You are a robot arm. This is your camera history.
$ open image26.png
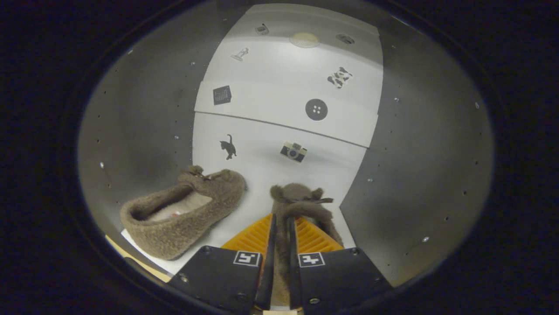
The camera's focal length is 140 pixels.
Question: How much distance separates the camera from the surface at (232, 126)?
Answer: 23.5 cm

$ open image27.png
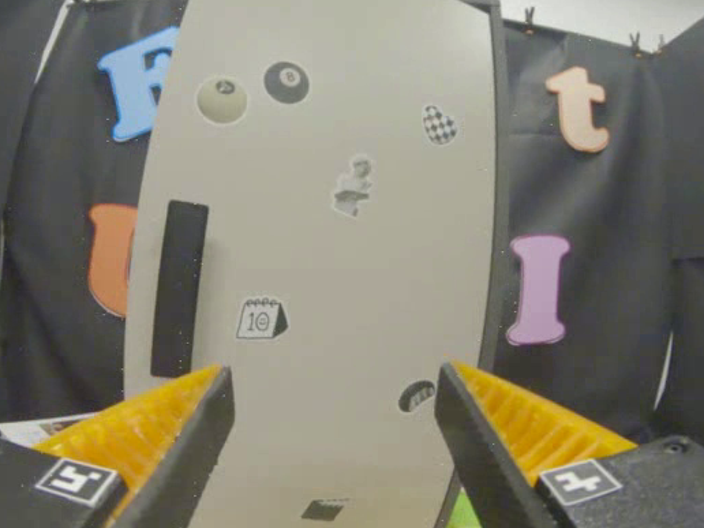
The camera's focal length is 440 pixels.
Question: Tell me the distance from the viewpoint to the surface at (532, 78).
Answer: 100.4 cm

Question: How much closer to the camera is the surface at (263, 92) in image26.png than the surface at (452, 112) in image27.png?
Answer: 22.6 cm

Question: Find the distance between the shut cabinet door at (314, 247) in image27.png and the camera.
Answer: 36.8 cm

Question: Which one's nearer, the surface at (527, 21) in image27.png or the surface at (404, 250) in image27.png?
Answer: the surface at (404, 250) in image27.png

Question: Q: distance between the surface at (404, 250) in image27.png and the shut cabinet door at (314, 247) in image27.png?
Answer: 9.7 cm

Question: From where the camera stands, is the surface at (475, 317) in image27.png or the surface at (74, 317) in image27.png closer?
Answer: the surface at (475, 317) in image27.png

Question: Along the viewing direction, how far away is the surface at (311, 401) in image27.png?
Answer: 38.2 cm

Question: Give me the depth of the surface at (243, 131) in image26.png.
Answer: 23.7 cm

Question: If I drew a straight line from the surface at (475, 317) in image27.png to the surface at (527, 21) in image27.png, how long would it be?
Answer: 106.3 cm

